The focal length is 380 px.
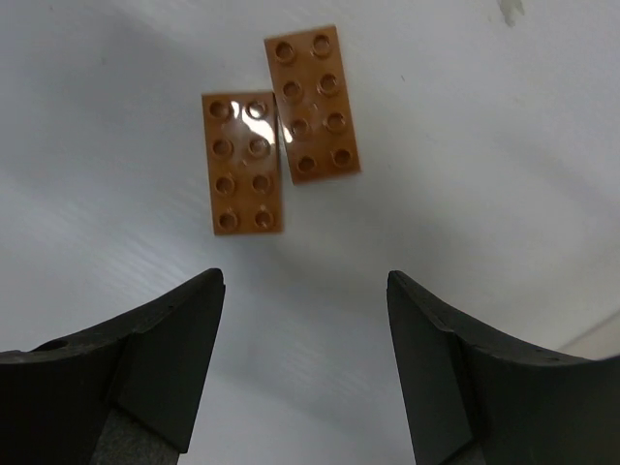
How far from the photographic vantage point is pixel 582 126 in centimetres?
17.9

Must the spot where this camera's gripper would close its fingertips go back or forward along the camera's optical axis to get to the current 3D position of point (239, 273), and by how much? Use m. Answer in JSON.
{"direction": "forward", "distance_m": 0.037}

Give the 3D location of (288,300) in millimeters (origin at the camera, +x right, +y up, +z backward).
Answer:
(-15, -35, -189)

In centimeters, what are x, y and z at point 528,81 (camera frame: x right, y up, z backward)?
(9.7, 6.9, -17.5)

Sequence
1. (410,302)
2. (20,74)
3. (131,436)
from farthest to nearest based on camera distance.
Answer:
(20,74) > (410,302) > (131,436)

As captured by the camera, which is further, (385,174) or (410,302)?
(385,174)

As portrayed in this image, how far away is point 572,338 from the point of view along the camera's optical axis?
0.651 ft

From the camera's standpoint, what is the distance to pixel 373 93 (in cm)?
17.3

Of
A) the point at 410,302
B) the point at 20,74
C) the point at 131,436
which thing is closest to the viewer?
the point at 131,436

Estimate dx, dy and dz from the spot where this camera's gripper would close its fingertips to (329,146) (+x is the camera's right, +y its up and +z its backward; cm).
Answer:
(1.1, 5.6, -1.9)

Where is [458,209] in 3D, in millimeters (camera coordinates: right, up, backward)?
(68, 10, -184)

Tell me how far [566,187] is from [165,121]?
7.61 inches

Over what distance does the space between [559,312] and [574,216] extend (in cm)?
5.0

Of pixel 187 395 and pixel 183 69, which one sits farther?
pixel 183 69

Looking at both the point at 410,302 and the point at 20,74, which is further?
the point at 20,74

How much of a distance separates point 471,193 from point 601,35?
0.091 metres

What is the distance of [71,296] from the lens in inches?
7.30

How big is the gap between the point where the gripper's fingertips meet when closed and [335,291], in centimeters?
4.4

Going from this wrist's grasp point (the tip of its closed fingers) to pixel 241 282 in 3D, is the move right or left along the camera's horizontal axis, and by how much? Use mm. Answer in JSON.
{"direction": "left", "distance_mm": 32}

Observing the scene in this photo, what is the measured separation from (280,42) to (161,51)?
5.4 centimetres

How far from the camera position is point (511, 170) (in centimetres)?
18.2

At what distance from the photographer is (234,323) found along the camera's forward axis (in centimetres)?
19.1

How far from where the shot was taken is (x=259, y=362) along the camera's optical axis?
0.195 m

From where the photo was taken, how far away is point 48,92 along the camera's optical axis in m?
0.168

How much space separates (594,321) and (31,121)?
292 millimetres

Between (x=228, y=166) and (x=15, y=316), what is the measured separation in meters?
0.133

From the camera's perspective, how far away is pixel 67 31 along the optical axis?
0.537ft
